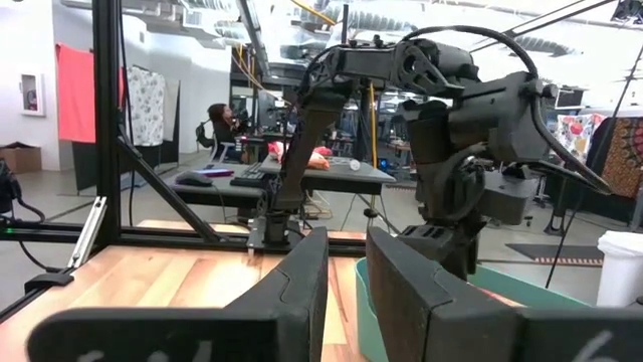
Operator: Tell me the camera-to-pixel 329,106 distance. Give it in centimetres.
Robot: approx. 57 cm
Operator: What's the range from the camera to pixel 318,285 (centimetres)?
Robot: approx. 7 cm
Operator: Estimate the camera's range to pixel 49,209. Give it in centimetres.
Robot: approx. 302 cm
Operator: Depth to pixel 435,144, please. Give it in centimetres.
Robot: approx. 34 cm
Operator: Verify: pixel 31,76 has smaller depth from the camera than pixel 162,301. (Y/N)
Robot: N
